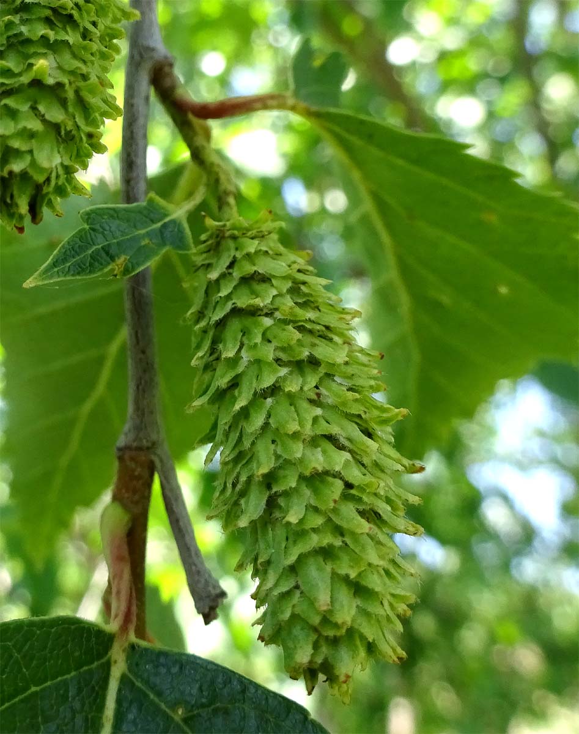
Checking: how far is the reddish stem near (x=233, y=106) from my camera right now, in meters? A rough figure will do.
Maybe 0.07 metres.
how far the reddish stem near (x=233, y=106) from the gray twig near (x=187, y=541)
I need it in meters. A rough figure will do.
About 0.03 metres, straight-line.
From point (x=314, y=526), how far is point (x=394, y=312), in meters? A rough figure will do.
Approximately 0.04 metres.
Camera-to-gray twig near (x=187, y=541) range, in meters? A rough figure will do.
Roughly 0.06 metres.
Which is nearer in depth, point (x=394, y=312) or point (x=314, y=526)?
That's point (x=314, y=526).
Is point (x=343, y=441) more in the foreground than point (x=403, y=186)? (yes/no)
Yes.
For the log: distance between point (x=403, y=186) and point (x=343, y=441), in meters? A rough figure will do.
They're about 0.03 metres apart.
